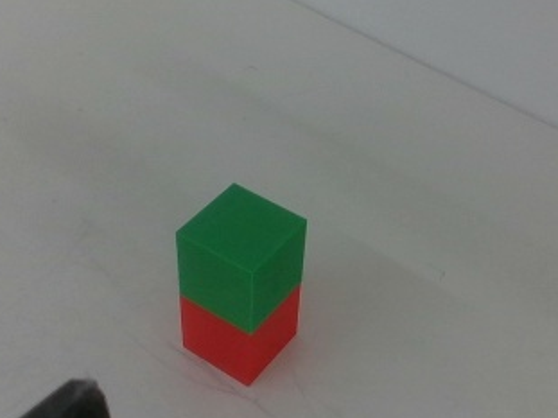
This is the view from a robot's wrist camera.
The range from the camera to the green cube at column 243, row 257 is 41.6 cm.
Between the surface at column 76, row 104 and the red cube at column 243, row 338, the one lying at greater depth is the surface at column 76, row 104.
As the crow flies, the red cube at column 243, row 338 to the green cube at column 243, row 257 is 5.9 cm.
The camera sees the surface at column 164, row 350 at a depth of 49.5 cm.
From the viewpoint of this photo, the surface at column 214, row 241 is 42.3 cm away.
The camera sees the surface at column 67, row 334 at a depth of 50.1 cm.
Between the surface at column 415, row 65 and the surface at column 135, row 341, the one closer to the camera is the surface at column 135, row 341.
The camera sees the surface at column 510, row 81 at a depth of 69.1 cm.
